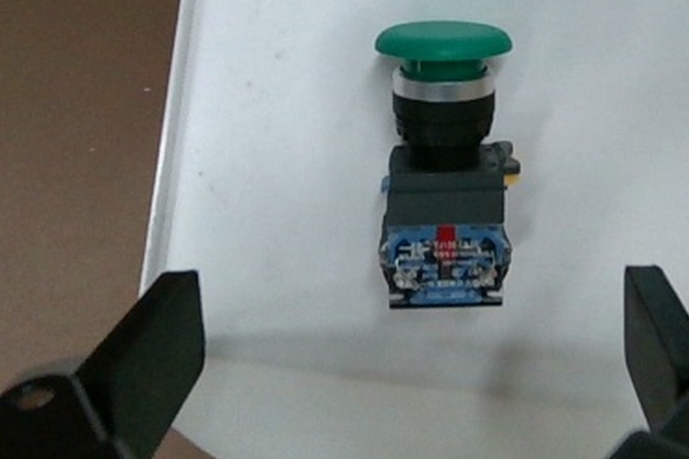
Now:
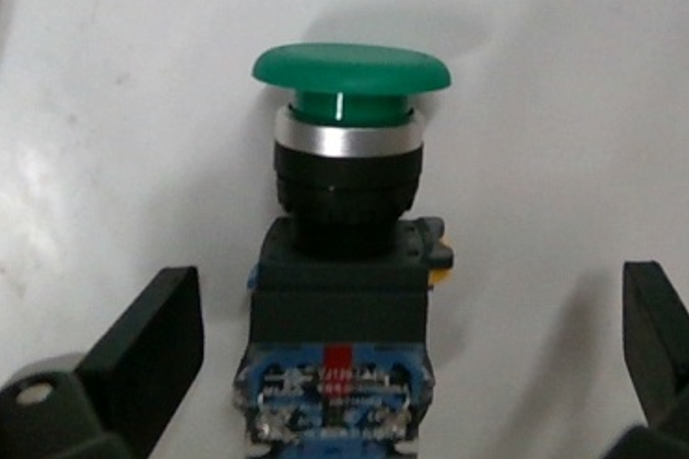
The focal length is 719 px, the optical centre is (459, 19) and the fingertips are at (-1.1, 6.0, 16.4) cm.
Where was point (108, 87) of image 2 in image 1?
[270, 61]
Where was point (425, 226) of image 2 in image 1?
[499, 147]
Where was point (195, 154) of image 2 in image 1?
[335, 101]
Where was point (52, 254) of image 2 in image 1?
[243, 176]
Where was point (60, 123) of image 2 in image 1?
[240, 88]
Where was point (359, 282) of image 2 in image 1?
[456, 184]
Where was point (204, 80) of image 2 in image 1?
[337, 49]
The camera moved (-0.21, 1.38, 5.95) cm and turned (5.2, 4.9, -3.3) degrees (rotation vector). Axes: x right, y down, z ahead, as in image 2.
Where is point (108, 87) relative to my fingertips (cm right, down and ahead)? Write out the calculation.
In image 1: (270, 61)
Lens distortion: small
Corrected for the turn = (270, 61) rotated by (-5.2, -4.9, 3.3) degrees = (196, 116)
Shift in x = 196 - 108 = 88 px
Pixels from centre = 196 - 459 = -263 px
Depth = (focal length × move right - pixels from centre × move ahead) / shift = (719 × (-0.21) - (-263) × 5.95) / 88 = (-150.99 - (-1564.85)) / 88 = 1413.86 / 88 = 16.1 cm
Right of the camera = (x - centre x) × depth / focal length = (108 - 459) × 16.1 / 719 = -7.9 cm
Down from the camera = (y - centre y) × depth / focal length = (87 - 19) × 16.1 / 719 = 1.5 cm
Offset = (right, down, depth) - fingertips = (-7.9, 1.5, 16.1) - (-1.1, 6.0, 16.4) = (-6.8, -4.5, -0.3) cm
Would the fingertips close on that exact spot? no
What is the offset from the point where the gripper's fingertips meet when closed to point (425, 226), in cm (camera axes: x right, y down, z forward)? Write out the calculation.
In image 1: (499, 147)
Lens distortion: small, but the shift is too small to rely on once the turn is undone
Depth ≈ 15.3 cm
Right of the camera = (x - centre x) × depth / focal length = (425 - 459) × 15.3 / 719 = -0.7 cm
Down from the camera = (y - centre y) × depth / focal length = (226 - 19) × 15.3 / 719 = 4.4 cm
Offset = (right, down, depth) - fingertips = (-0.7, 4.4, 15.3) - (-1.1, 6.0, 16.4) = (0.4, -1.6, -1.1) cm
Would the fingertips close on that exact spot? maybe
